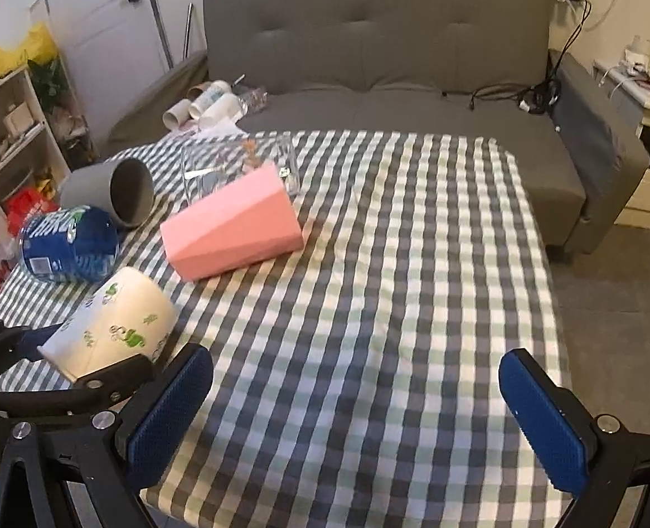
Question: How far is pixel (339,104) located from pixel (598,271) (centimeters)? Just the number.
Answer: 92.2

Question: Is the separation between pixel (317,170) and the camera under 13 cm?
Answer: No

Question: Camera-wise, pixel (339,104) or pixel (239,382), which is closer?
Answer: pixel (239,382)

Question: Distance between pixel (391,78) and pixel (279,470) please
Measure in centimeters. Just the number.
Answer: 105.8

Question: Find the distance between pixel (239,382) and pixel (377,157). Measure in centimeters. Just the number.
Answer: 23.6

Question: Pixel (598,271) or pixel (377,157): which one is nearer the camera?
Answer: pixel (377,157)

Question: From this vantage point, how far off is pixel (279,470) (centimeters)? Just the number.
Answer: 15.8

Question: distance camera pixel (391,78)
Measure in centimeters. Just the number.
Answer: 93.7

